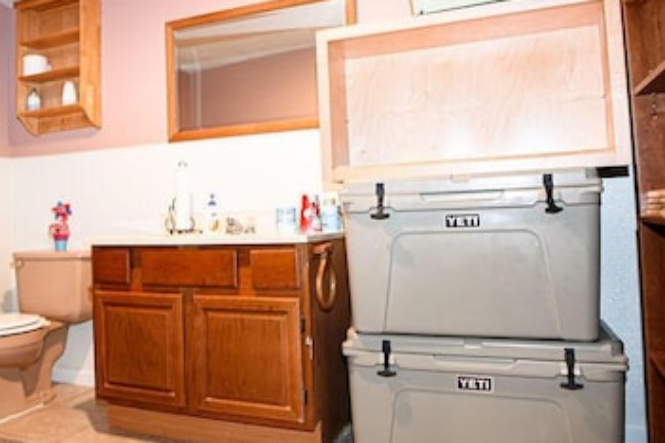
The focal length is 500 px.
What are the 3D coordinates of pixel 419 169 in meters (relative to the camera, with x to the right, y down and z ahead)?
(0.33, -0.21, 1.98)

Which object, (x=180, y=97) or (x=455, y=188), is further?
(x=180, y=97)

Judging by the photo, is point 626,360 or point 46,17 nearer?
point 626,360

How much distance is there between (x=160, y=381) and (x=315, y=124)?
130cm

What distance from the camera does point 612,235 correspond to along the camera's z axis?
204 centimetres

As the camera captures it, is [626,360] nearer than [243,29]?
Yes

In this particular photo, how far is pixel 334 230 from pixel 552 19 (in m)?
1.16

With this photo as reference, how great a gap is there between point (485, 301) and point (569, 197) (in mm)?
416

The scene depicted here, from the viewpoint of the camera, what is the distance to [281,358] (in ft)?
5.98

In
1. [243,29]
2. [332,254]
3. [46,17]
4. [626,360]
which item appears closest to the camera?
[626,360]

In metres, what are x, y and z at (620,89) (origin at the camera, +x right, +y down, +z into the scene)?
(0.92, -0.43, 1.70)

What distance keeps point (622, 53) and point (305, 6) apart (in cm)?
134

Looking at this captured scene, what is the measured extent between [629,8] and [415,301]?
3.81 ft

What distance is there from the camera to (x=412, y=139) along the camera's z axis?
2137 mm

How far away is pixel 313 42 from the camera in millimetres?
2332

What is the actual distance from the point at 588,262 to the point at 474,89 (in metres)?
0.81

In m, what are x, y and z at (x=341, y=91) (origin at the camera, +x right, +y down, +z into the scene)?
(0.03, -0.58, 2.17)

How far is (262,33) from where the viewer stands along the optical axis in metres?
2.41

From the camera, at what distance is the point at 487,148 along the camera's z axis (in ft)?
6.74

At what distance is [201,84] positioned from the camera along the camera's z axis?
2.52 m

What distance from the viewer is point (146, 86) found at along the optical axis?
8.70 ft

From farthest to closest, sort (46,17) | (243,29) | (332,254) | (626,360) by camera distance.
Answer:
(46,17) > (243,29) > (332,254) > (626,360)

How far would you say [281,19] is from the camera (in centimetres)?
238
